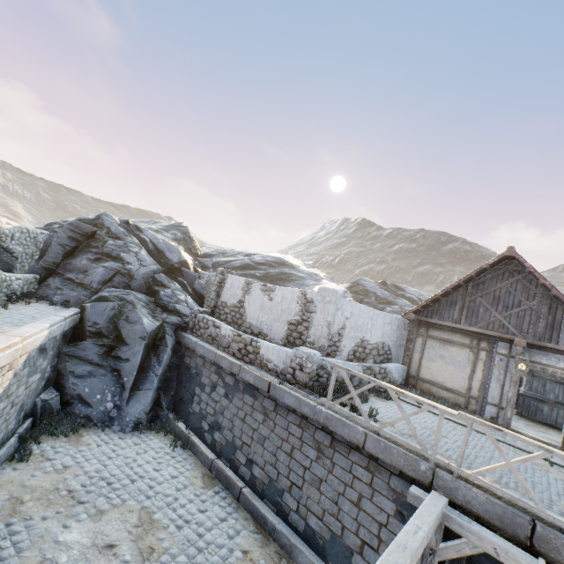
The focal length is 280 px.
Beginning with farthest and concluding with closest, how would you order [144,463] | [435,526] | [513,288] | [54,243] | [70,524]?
[54,243] > [513,288] > [144,463] > [70,524] > [435,526]

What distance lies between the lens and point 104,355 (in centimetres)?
1074

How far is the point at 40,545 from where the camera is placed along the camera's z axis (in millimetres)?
5504

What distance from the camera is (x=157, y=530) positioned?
21.1 ft

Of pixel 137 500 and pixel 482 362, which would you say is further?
pixel 482 362

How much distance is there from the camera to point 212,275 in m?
14.9

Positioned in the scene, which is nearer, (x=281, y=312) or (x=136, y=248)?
(x=281, y=312)

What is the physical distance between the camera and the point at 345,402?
827cm

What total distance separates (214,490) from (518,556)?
7.01 m

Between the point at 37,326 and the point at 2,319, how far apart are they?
131 centimetres

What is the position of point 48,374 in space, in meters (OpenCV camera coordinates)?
(-7.85, 3.12, 9.46)

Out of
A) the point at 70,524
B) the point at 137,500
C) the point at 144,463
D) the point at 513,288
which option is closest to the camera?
the point at 70,524

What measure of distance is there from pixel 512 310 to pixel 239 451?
10.2m

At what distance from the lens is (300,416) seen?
782cm

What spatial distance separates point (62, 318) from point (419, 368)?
13.3 metres

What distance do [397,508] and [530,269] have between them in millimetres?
8314

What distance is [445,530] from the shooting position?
523 centimetres

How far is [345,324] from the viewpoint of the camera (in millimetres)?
9867

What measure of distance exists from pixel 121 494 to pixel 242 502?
10.3ft

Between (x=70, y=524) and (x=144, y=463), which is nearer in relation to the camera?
(x=70, y=524)

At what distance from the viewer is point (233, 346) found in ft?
34.5

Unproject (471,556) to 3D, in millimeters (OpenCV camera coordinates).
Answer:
(3297, 4787, 4918)

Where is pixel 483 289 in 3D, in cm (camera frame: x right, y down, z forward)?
(743, 28, 1041)
